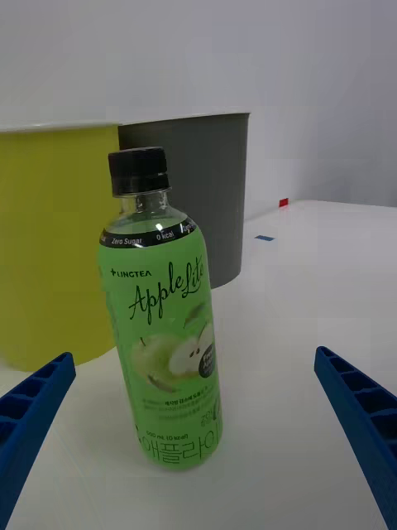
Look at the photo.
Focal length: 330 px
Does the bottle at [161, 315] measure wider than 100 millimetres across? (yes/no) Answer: no
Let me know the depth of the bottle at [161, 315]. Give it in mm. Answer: roughly 173 millimetres
